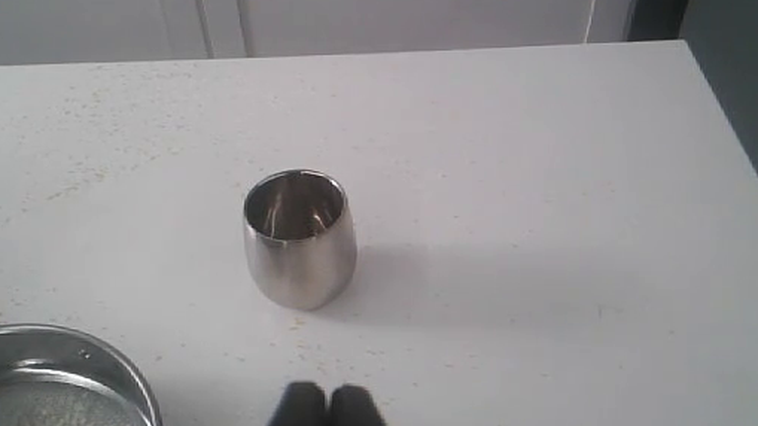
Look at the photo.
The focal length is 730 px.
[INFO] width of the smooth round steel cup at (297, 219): 7.0 cm.
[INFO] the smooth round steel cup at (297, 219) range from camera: 50.3 cm.
